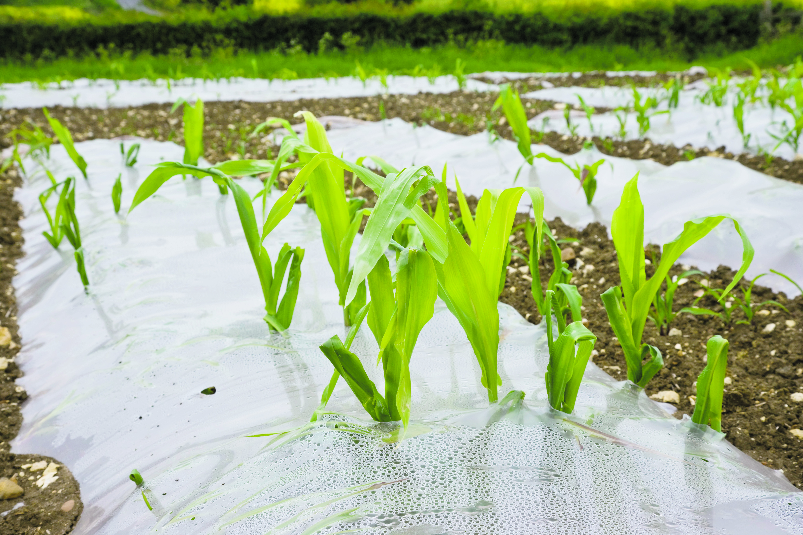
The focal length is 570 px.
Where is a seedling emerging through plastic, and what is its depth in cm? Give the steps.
Pixel: (479, 268)
Edge pixels: (486, 189), (489, 399)
Size in the image = sqrt((489 - 486)**2 + (399 - 189)**2) = 210 px
Physical size ~ 22.7 cm
Distance = focal length * physical size / size in the image = 570 * 22.7 / 210 = 61.6 cm
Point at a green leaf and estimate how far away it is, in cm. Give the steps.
Pixel: (389, 218)
Edge pixels: (345, 301), (422, 165)
Size in the image = sqrt((422 - 345)**2 + (301 - 165)**2) = 156 px
Physical size ~ 13.9 cm
Distance = focal length * physical size / size in the image = 570 * 13.9 / 156 = 50.8 cm
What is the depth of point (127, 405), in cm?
71.5
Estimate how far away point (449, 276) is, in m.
0.60
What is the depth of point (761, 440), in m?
0.69
